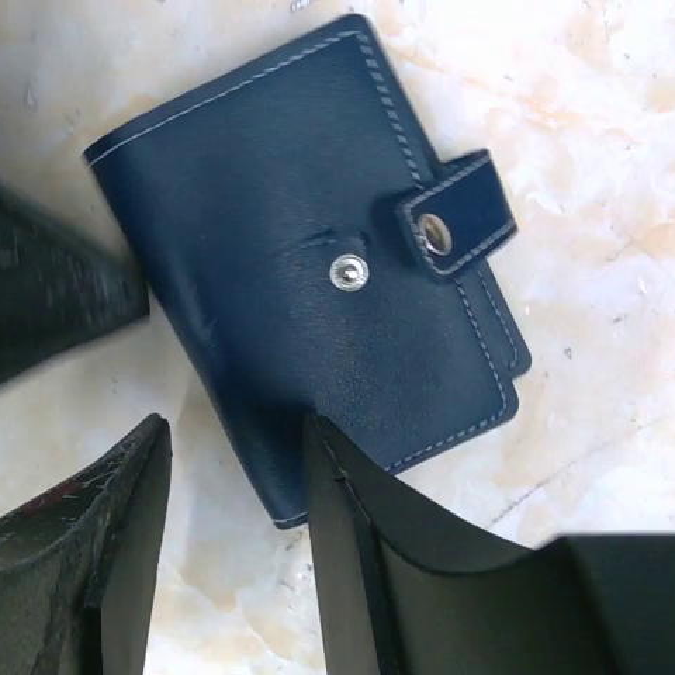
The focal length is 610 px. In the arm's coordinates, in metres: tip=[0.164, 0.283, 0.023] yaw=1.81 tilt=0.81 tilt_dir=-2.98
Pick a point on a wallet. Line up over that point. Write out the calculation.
Wallet: pixel (312, 235)
Going straight down, the gripper lands at: (237, 425)
Offset right in the picture ≈ 0.017 m
Offset up in the picture ≈ 0.046 m
Picture right, in the arm's axes = (cos(yaw), sin(yaw)) = (cos(1.81), sin(1.81)) = (-0.237, 0.972)
Picture up, in the arm's axes = (-sin(yaw), cos(yaw)) = (-0.972, -0.237)
Move = offset right * picture right + offset up * picture up = 0.017 * (-0.237, 0.972) + 0.046 * (-0.972, -0.237) = (-0.049, 0.006) m
New position = tip + move = (0.164, 0.283) + (-0.049, 0.006) = (0.115, 0.289) m
Distance to move = sqrt((-0.049)^2 + 0.006^2) = 0.049 m
Lined up already (within 0.02 m)? 0.049 >= 0.02, so no
